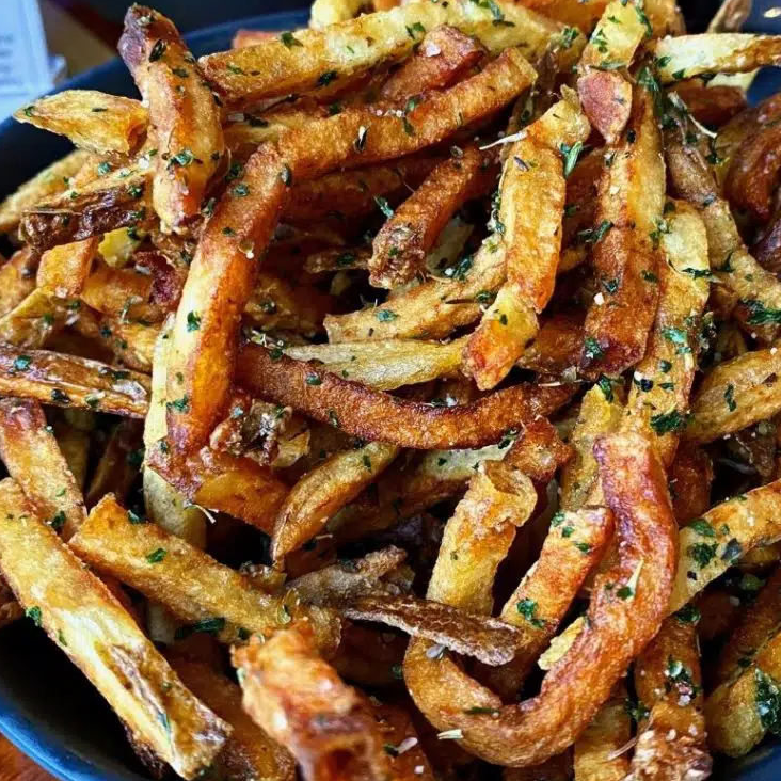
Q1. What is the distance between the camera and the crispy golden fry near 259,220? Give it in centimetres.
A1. 26.0 cm

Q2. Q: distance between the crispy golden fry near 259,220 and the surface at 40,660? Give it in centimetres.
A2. 8.1 cm

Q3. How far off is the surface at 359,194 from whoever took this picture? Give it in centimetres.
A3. 28.1 cm

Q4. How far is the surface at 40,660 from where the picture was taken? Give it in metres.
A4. 0.271 m

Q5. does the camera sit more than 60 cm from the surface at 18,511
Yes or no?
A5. No

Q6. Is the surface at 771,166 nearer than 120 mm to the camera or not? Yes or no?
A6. No

